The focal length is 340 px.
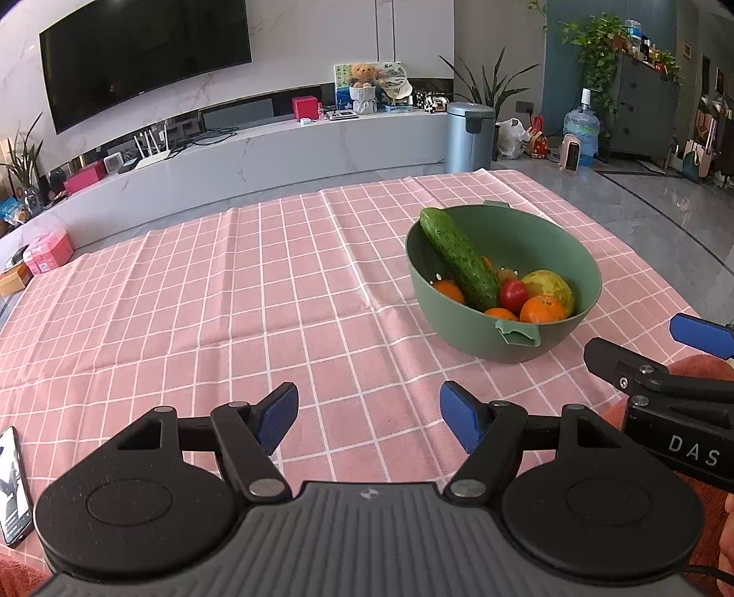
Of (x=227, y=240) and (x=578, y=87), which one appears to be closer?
(x=227, y=240)

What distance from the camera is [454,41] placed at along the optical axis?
1600mm

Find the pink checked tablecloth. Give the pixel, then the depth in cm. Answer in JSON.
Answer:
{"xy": [230, 299], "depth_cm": 39.3}

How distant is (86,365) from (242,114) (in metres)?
1.798

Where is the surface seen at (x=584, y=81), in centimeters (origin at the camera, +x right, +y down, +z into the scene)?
(169.3, -176.3, 185.1)

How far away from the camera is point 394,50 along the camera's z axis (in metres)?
1.570

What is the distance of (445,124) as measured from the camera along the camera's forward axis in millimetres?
1693

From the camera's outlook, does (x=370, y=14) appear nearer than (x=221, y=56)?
No

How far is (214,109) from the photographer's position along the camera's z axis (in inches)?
61.16

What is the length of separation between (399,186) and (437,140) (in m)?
1.377

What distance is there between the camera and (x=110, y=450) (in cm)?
6.0

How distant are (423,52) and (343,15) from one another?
1.732ft

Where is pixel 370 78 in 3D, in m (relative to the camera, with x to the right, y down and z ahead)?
(0.013, -1.251, 1.595)

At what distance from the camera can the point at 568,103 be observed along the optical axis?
1997 millimetres

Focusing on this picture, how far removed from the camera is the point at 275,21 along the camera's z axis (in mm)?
1291

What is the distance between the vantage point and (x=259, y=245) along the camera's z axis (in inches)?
19.10

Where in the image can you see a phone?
(12,487)

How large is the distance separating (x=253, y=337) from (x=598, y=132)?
2.607 meters

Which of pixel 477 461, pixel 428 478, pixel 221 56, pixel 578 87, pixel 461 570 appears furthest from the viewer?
pixel 578 87
